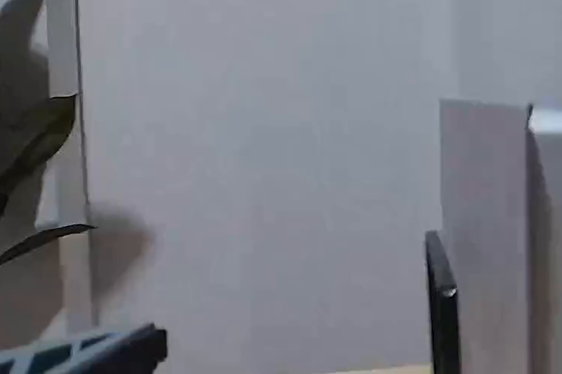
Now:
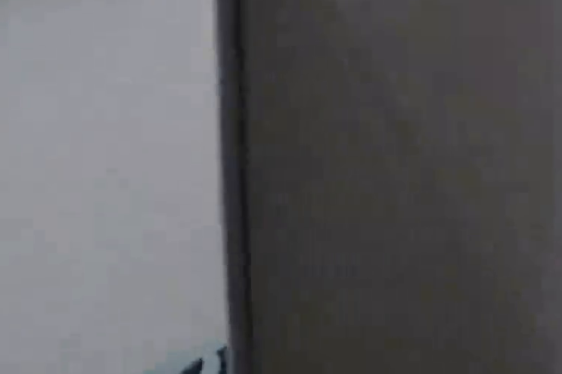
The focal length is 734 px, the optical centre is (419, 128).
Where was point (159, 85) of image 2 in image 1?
out of view
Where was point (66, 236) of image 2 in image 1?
[195, 7]
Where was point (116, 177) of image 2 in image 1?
out of view
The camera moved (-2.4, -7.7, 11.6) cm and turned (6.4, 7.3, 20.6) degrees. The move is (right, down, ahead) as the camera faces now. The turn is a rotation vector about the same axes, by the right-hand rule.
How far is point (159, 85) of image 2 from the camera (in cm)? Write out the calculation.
Same point in image 1: out of view, so can't triangulate
Depth by eye ≈ 141.0 cm
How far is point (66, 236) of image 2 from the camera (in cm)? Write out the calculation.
Same point in image 1: (195, 7)
Lens distortion: too large to triangulate
Depth by eye ≈ 131.8 cm
